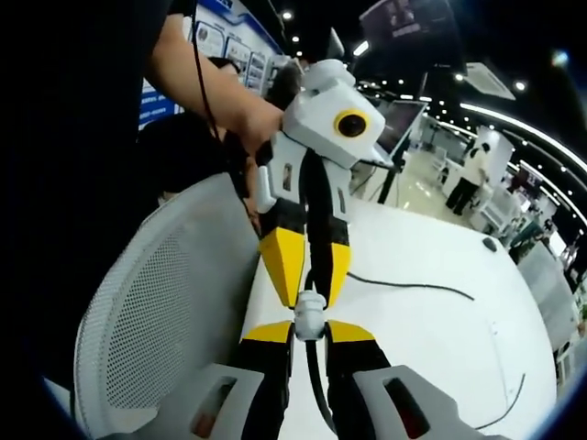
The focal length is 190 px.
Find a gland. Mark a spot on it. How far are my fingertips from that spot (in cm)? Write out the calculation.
Where the fingertips would meet: at (308, 316), depth ≈ 12.5 cm
Gland: at (311, 316), depth ≈ 10.9 cm
Ahead = object depth - fingertip depth = 10.9 - 12.5 = -1.6 cm
Right of the fingertips ≈ 0.1 cm
Down from the fingertips ≈ -0.8 cm
Total distance = √(ahead² + right² + down²) = √((-1.6)² + 0.1² + (-0.8)²) = 1.8 cm
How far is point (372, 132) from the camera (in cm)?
13.4
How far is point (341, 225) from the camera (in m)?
0.156
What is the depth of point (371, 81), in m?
4.139
